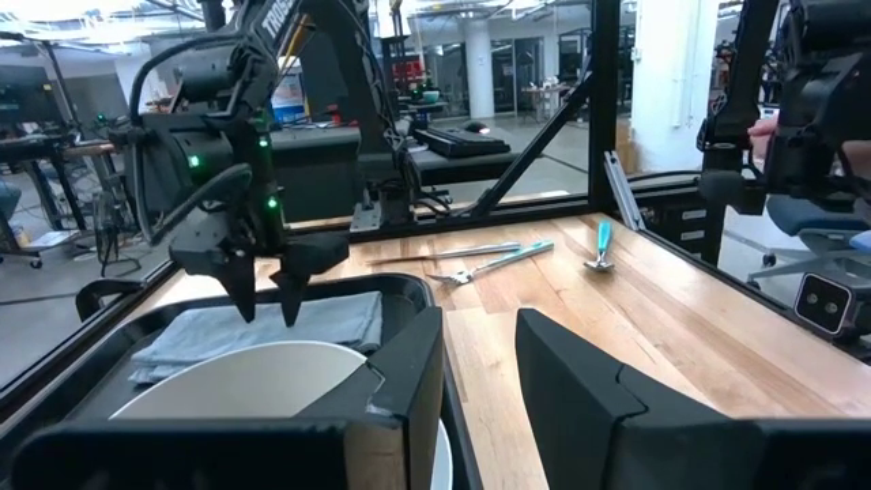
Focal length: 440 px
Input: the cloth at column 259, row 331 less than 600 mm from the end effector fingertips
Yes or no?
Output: Yes
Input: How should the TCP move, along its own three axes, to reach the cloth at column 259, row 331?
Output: Left: 205 mm, down: 188 mm, forward: 317 mm
